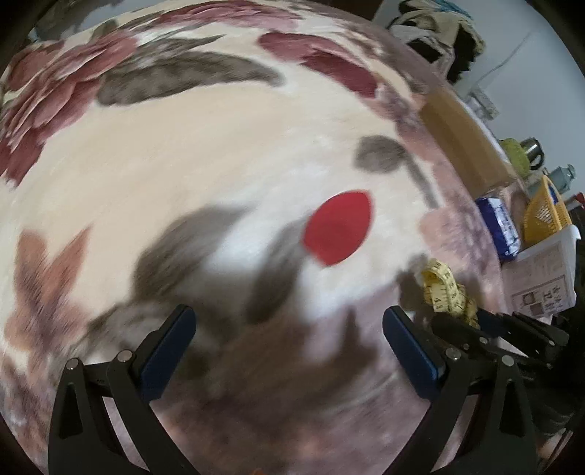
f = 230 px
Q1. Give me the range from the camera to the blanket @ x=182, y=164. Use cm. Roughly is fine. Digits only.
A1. 15

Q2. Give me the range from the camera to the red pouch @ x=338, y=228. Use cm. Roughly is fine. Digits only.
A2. 14

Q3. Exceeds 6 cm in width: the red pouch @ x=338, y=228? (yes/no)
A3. No

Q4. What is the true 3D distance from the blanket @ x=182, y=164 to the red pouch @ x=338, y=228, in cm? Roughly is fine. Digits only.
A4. 13

